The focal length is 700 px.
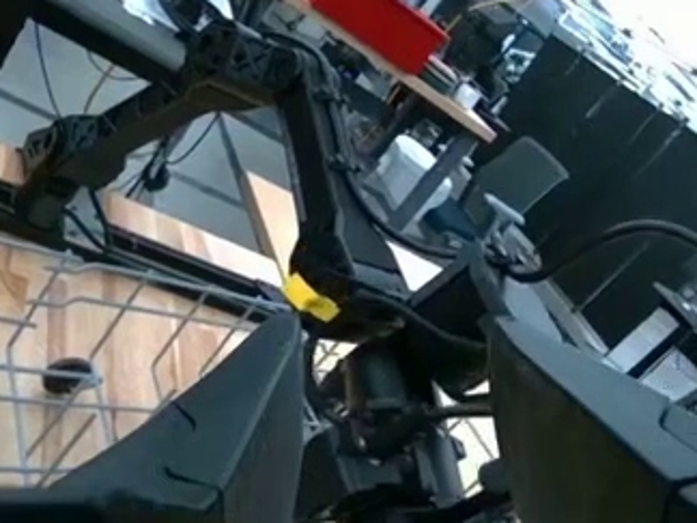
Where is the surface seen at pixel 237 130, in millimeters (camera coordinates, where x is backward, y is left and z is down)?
(-3880, 625, -743)

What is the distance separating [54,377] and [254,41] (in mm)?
356

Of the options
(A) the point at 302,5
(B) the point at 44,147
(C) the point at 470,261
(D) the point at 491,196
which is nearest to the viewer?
(C) the point at 470,261

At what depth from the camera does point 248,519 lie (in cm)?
6.8

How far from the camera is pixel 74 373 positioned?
63.4 centimetres

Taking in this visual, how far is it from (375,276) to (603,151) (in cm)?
531.1

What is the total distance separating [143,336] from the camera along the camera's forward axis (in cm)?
79.6

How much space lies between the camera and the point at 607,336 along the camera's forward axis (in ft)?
18.076

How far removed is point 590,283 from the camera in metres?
5.631

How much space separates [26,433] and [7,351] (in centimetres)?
7.2

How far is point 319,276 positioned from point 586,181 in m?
5.340

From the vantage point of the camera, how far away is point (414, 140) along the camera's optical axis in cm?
373.7

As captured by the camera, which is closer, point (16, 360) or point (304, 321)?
point (304, 321)

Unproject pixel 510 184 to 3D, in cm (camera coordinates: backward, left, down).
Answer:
(-383.7, -89.5, -43.1)

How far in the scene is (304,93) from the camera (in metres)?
0.537

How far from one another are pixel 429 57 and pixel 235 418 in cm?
281.4

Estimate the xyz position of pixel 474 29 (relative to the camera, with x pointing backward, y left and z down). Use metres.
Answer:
(-5.150, -0.945, -1.748)

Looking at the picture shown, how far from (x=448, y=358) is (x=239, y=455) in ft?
1.155

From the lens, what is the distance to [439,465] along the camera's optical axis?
1.233ft

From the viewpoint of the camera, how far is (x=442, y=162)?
3.307m

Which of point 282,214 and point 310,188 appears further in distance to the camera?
point 282,214

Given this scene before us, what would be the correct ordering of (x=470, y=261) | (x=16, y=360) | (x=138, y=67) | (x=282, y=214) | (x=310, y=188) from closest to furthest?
(x=470, y=261) < (x=310, y=188) < (x=16, y=360) < (x=138, y=67) < (x=282, y=214)

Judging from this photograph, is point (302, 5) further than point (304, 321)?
Yes
